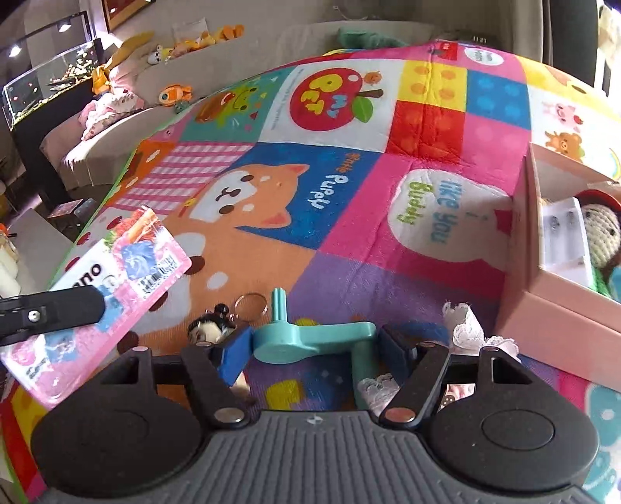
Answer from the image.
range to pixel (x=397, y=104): 35.1 cm.
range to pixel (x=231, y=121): 44.9 cm.
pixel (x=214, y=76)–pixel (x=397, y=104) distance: 122.9 cm.
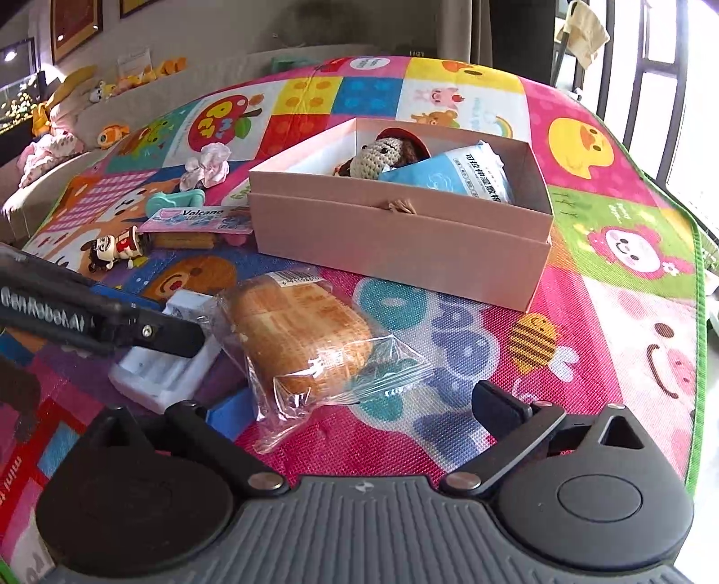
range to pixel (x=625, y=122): 195.8 cm.
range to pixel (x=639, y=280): 23.3 cm.
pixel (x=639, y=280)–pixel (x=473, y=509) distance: 30.4 cm.
